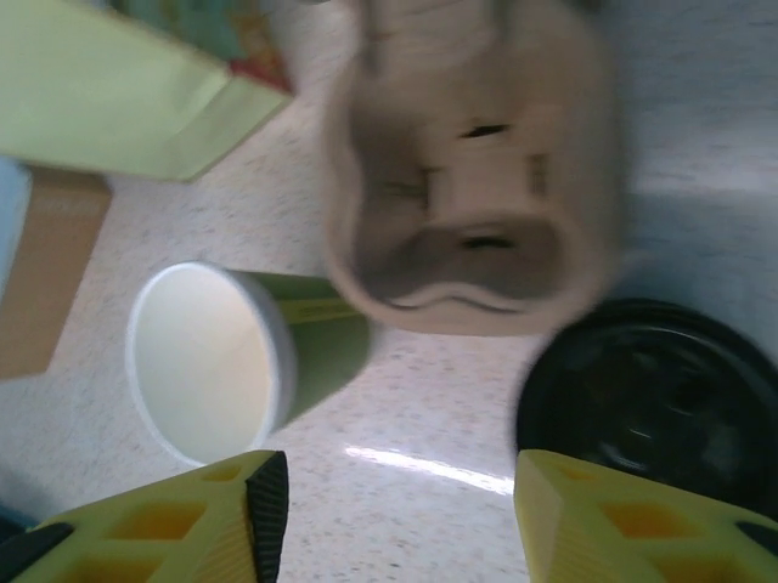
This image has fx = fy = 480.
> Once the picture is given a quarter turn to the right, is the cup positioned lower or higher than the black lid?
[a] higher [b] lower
[a] higher
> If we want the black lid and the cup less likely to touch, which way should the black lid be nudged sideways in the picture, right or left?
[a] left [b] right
[b] right
